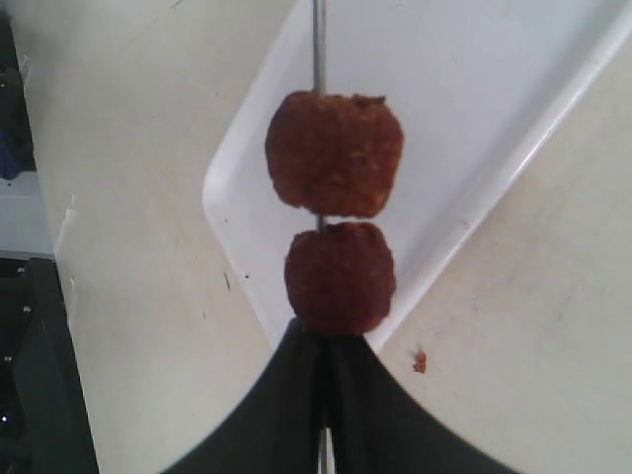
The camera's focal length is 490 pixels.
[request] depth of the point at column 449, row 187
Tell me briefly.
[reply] The estimated depth of the point at column 449, row 187 from the camera is 20.4 cm.
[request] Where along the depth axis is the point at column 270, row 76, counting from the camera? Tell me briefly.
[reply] The z-distance from the camera to the point at column 270, row 76 is 31.2 cm.
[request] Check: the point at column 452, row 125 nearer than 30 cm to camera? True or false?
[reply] True.
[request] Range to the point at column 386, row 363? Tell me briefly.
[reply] From the viewpoint of this photo, the point at column 386, row 363 is 21.3 cm away.
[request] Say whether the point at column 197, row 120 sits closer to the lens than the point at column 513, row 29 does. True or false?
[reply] False.
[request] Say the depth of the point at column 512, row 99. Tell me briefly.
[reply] In camera coordinates, the point at column 512, row 99 has a depth of 19.2 cm.
